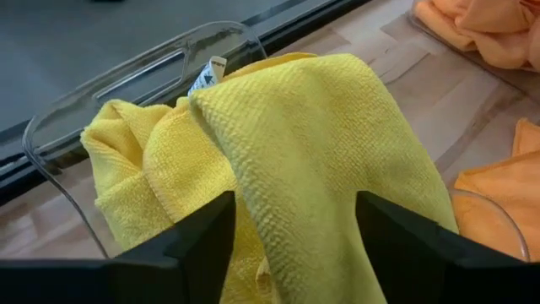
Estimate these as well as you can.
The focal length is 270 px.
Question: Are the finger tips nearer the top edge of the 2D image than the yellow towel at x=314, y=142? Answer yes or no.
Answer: no

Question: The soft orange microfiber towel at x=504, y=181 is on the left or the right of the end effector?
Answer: right

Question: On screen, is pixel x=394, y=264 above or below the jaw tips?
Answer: below

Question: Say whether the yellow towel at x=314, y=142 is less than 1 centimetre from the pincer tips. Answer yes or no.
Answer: no

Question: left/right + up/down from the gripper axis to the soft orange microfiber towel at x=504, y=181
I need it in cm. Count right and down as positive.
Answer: 20.9, 5.6

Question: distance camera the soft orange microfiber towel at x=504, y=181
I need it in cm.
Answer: 25.5

